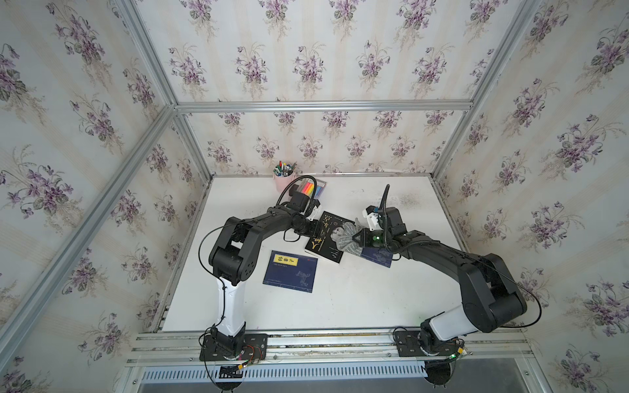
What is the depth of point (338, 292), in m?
0.86
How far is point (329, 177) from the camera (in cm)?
124.8
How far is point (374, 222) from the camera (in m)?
0.85
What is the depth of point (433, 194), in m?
1.17
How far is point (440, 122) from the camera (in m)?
1.07
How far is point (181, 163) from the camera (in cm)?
105.3
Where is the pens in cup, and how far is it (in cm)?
(282, 170), 112.3 cm
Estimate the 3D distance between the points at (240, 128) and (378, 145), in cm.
65.8
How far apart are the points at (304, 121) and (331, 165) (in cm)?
28.7
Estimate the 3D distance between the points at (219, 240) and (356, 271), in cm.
55.1
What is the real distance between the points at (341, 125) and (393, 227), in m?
0.57
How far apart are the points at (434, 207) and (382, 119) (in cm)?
47.3
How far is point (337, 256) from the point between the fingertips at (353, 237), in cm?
9.8
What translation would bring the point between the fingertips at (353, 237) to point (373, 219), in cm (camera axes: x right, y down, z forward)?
6.2, -7.4, -6.2
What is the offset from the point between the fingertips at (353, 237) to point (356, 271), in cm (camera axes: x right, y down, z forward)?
1.2, 13.0, -0.1
